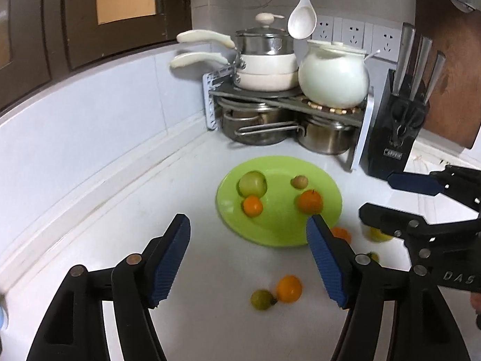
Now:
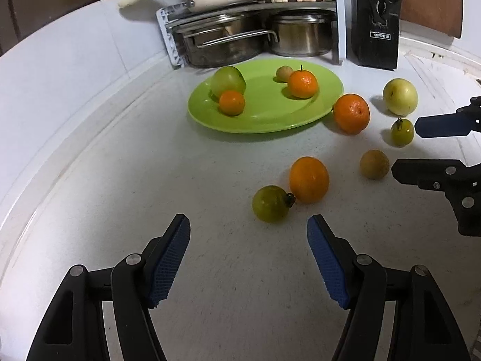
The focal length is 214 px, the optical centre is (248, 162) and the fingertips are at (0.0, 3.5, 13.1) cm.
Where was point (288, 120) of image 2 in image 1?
[293, 237]
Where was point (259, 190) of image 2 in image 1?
[257, 291]
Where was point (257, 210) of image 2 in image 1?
[253, 302]
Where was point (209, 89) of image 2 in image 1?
[237, 182]
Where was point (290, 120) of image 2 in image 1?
[294, 237]
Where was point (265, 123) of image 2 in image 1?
[274, 235]
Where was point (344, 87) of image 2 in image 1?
[343, 208]
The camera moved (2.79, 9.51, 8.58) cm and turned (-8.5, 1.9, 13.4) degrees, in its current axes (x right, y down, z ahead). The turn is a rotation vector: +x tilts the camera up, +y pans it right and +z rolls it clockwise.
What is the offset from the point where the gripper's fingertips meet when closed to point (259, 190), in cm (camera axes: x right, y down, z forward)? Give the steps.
Same point in image 1: (257, 291)
Lens distortion: too large to triangulate
Depth ≈ 16.0 cm
Right of the camera = (x − centre x) × depth / focal length = (259 − 248) × 16.0 / 214 = 0.8 cm
Down from the camera = (y − centre y) × depth / focal length = (190 − 162) × 16.0 / 214 = 2.1 cm
From the fingertips = (right, down, depth) − fingertips = (0.8, 2.1, 16.0) − (0.0, 3.5, 13.1) = (0.8, -1.4, 2.9) cm
Would the fingertips close on that exact spot? no
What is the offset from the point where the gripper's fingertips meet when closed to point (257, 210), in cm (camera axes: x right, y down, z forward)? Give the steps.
Same point in image 1: (253, 302)
Lens distortion: too large to triangulate
Depth ≈ 15.4 cm
Right of the camera = (x − centre x) × depth / focal length = (257 − 248) × 15.4 / 214 = 0.6 cm
Down from the camera = (y − centre y) × depth / focal length = (210 − 162) × 15.4 / 214 = 3.5 cm
From the fingertips = (right, down, depth) − fingertips = (0.6, 3.5, 15.4) − (0.0, 3.5, 13.1) = (0.6, 0.0, 2.3) cm
Would the fingertips close on that exact spot? no
